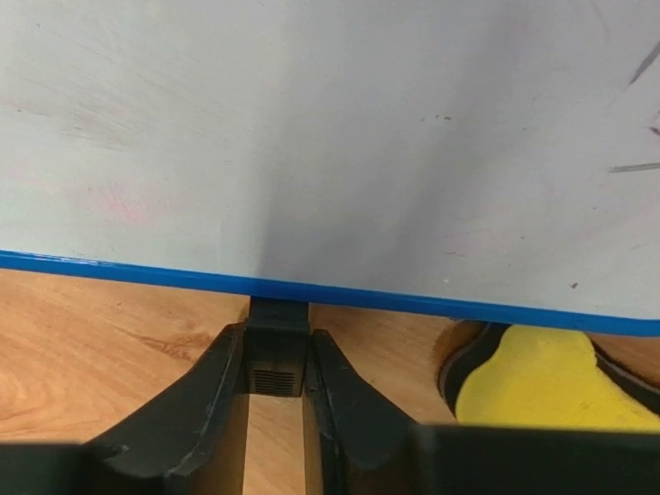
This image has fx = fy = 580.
Does the end effector need a leftward or rightward shift to align with the whiteboard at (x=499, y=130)? Answer: right
How far to go forward till I'm level with the whiteboard? Answer: 2.0 centimetres
